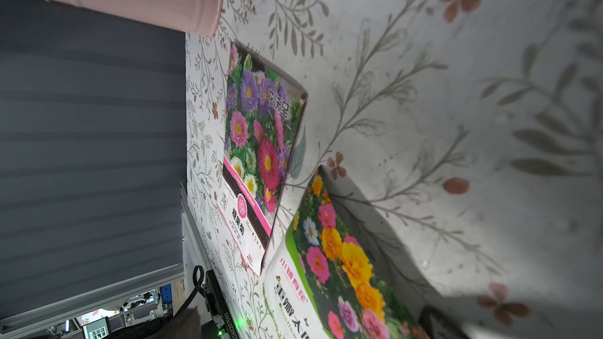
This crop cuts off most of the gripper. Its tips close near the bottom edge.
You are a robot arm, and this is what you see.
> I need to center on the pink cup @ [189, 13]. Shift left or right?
It's left for the pink cup @ [189, 13].
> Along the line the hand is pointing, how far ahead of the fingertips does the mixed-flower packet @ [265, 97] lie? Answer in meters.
Around 0.112 m forward.
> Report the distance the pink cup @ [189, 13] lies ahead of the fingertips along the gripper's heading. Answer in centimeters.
Roughly 17.7 cm.
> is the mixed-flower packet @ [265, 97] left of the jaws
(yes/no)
Yes.
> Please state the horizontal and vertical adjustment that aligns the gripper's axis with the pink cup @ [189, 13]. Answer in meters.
Move 0.109 m left and 0.130 m up.
